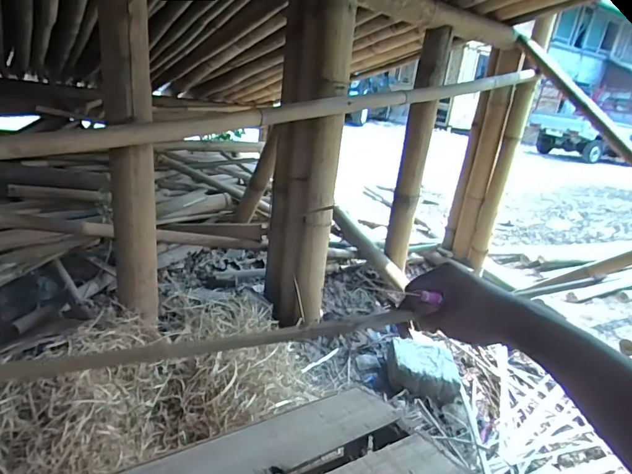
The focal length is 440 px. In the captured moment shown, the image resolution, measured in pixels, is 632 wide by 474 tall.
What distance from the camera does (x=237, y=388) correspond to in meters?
1.029

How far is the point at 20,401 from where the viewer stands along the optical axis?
0.856 meters

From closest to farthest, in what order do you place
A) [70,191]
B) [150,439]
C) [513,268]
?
1. [150,439]
2. [70,191]
3. [513,268]

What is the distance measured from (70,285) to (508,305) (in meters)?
1.342

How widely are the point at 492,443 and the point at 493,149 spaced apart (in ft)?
4.179

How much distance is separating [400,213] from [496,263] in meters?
1.149

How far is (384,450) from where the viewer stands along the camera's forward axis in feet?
1.892

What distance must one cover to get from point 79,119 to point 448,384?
223.8 cm

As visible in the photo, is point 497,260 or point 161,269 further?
point 497,260

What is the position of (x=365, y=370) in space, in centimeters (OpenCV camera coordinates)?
(15.8, 42.5, 141.4)

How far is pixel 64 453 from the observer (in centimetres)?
79.2

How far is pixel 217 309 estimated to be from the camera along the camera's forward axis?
129.0 cm

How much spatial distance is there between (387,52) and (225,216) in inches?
41.89

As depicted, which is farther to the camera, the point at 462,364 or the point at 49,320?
the point at 462,364

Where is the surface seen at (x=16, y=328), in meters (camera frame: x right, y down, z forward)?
(-0.806, 0.246, 1.197)

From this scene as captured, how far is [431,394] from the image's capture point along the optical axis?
1268 mm

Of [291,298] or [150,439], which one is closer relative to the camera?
[150,439]

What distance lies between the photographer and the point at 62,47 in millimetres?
2024

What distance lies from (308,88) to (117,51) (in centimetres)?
53.2

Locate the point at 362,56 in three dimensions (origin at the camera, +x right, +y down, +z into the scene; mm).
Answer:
(222, -864, 2121)

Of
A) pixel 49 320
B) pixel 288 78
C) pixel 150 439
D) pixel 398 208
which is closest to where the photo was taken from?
pixel 150 439

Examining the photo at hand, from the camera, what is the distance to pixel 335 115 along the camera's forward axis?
124.4cm

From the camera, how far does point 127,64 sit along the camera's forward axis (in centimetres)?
98.2
